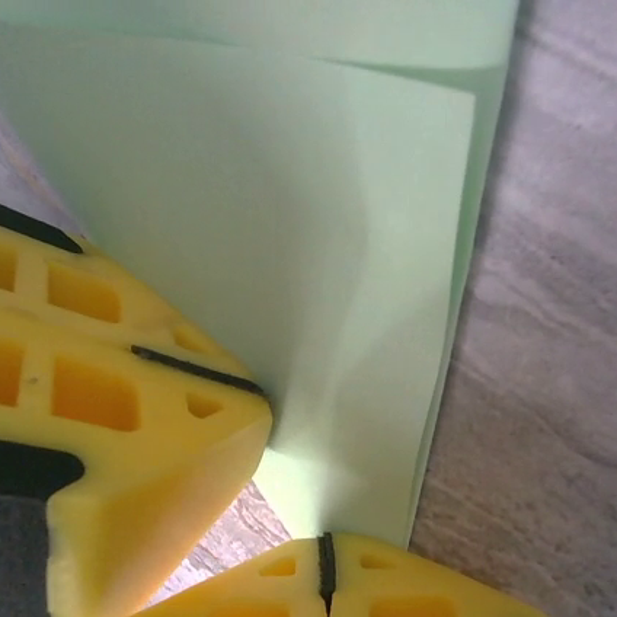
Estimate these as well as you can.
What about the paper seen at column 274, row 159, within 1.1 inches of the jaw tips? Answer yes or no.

no

